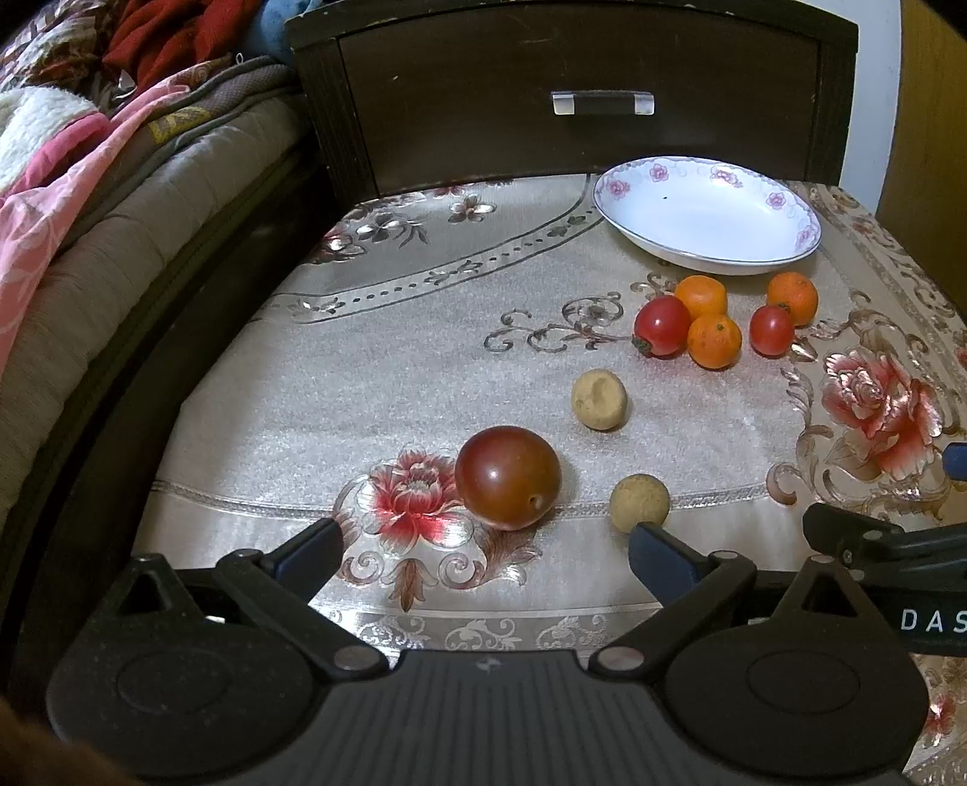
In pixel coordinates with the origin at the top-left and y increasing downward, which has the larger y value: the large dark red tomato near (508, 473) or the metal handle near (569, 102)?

the large dark red tomato

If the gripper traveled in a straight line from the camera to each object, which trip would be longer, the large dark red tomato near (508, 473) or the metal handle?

the metal handle

